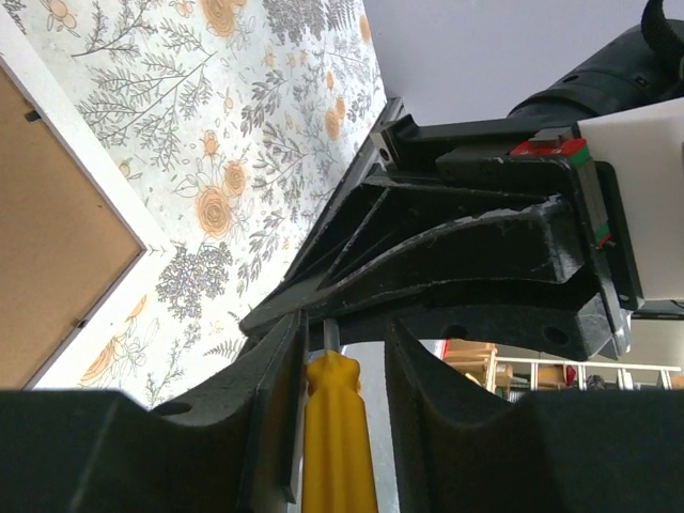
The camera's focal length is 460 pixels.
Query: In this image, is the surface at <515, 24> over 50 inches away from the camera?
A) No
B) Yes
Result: A
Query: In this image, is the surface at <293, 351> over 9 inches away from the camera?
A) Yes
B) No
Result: B
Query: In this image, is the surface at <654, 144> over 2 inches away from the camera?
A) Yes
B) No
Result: A
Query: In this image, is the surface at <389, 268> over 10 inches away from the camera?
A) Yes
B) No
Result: B
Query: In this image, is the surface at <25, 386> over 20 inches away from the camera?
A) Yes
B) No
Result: B
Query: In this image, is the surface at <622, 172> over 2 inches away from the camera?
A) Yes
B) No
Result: A
